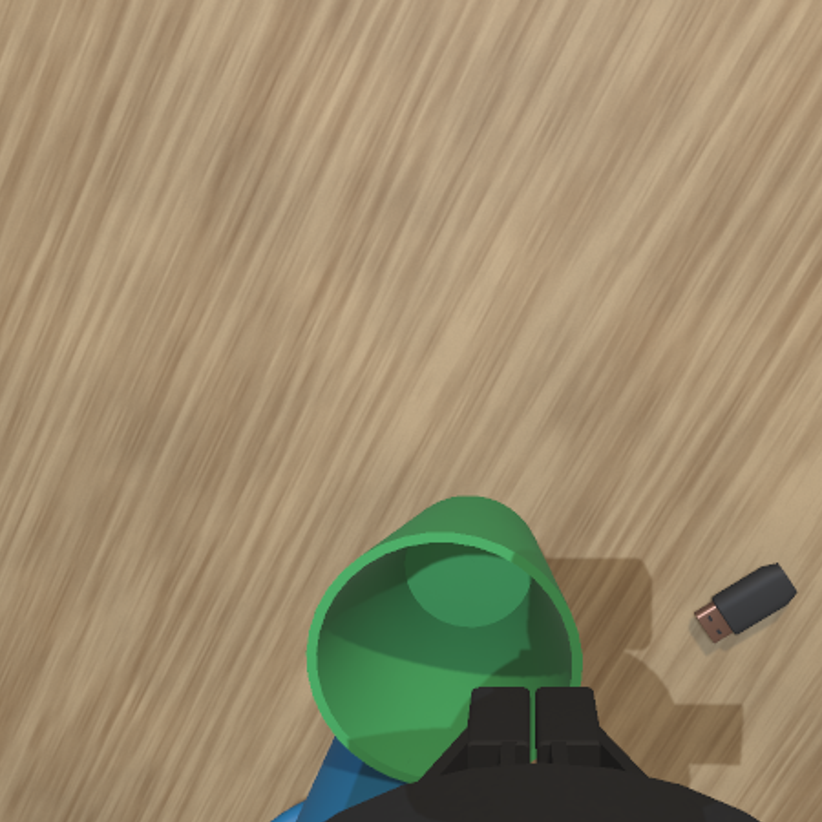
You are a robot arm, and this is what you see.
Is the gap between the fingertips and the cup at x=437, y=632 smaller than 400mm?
yes
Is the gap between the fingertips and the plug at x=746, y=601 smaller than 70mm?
no
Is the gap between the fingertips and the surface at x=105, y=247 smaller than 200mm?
no
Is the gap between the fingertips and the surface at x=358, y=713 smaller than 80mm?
no
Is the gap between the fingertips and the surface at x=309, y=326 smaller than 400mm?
yes
